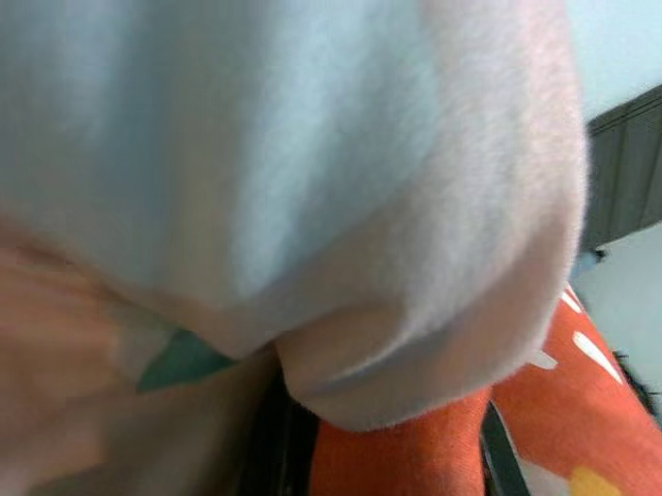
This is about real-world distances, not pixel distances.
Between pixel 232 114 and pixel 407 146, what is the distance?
25 mm

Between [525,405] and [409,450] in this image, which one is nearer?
[409,450]

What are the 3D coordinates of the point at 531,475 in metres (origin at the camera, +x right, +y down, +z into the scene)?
(0.036, 0.043, 0.078)

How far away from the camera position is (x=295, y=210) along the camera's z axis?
63 mm

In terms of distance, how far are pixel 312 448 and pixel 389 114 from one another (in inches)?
2.01

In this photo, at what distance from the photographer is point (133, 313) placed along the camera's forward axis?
72 millimetres

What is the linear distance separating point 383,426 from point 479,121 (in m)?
0.05

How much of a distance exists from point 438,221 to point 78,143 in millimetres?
52

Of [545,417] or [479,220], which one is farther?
[545,417]

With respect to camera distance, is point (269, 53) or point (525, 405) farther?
point (525, 405)

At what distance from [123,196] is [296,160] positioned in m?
0.03

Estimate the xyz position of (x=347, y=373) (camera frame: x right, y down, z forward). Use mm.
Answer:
(2, 19, 63)

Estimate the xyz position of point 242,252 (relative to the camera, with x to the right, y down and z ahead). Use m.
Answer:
(-0.014, 0.001, 0.063)

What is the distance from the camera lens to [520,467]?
6.3 centimetres

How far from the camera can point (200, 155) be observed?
0.197ft

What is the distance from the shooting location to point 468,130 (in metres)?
0.06

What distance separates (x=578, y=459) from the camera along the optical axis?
3.37 inches

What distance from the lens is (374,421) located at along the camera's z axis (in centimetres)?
6.5

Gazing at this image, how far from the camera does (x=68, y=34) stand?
5.4cm

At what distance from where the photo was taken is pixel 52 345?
0.229 feet

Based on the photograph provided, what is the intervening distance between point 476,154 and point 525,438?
5.9 centimetres
